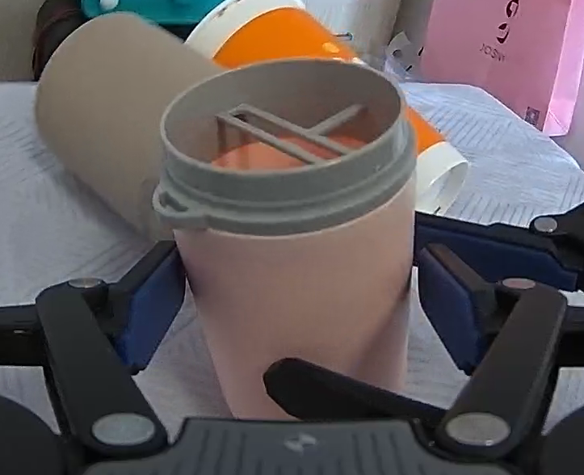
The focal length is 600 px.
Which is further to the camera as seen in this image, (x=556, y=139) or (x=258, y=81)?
(x=556, y=139)

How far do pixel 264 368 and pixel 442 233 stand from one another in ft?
0.205

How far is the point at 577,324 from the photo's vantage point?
0.096 m

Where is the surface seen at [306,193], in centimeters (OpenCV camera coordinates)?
(0.3, -0.8, 11.3)

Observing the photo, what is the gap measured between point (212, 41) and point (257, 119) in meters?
0.151

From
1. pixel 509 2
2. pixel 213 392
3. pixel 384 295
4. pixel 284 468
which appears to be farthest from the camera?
pixel 509 2

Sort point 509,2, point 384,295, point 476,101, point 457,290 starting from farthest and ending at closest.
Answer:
point 509,2
point 476,101
point 384,295
point 457,290

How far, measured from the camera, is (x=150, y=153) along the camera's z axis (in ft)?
0.691

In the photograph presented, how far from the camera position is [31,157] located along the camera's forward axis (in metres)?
0.268

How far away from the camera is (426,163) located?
243mm

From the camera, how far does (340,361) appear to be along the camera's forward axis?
0.142 metres

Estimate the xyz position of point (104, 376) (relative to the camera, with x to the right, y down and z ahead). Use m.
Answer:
(-0.025, 0.019, 0.077)

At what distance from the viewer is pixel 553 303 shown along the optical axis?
0.094 m

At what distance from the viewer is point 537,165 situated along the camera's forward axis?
383 millimetres

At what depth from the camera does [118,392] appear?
73mm

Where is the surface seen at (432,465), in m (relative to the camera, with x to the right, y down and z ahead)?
(0.015, 0.025, 0.060)

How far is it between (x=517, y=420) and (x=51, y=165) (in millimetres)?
252

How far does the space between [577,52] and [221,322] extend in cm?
85.4

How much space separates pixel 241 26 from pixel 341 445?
24.4cm

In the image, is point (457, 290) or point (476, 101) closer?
point (457, 290)

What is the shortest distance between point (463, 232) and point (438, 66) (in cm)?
94.4

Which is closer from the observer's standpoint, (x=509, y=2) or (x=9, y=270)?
(x=9, y=270)

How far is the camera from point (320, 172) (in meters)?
0.111
